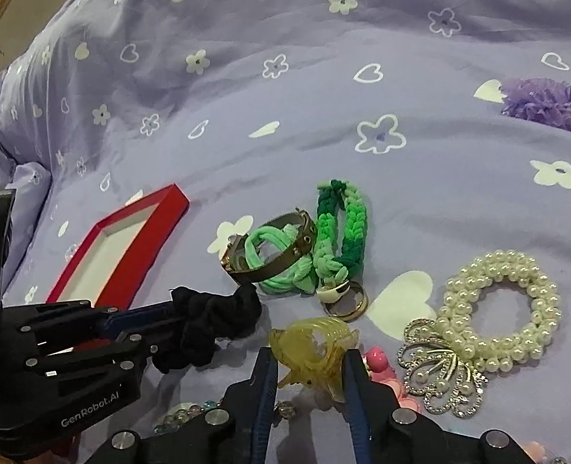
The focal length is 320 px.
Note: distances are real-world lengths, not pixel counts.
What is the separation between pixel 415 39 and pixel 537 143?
246 mm

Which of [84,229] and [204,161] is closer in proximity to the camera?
[204,161]

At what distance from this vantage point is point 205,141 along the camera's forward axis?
1.299 feet

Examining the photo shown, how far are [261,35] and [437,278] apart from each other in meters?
0.446

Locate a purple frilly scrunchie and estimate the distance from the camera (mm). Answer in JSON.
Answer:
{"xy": [545, 104], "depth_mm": 164}

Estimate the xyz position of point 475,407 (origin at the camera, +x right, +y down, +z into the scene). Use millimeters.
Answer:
(74, 66, 91)

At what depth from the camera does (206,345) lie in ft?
0.531

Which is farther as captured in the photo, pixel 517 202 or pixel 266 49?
pixel 266 49

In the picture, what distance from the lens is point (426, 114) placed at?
0.235 metres

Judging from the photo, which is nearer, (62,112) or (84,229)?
(84,229)

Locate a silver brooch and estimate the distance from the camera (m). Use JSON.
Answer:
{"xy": [442, 374], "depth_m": 0.107}

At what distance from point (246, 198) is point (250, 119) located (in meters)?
0.151

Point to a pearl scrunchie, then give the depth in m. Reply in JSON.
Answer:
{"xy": [499, 309], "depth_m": 0.116}

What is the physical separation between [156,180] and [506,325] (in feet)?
1.469

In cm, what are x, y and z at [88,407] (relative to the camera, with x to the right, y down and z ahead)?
(-8.7, 7.0, 9.9)

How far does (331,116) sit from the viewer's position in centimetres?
30.0

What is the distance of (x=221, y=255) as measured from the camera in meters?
0.237

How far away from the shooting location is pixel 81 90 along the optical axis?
508 millimetres

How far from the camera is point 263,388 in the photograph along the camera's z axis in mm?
86

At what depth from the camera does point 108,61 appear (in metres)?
0.467
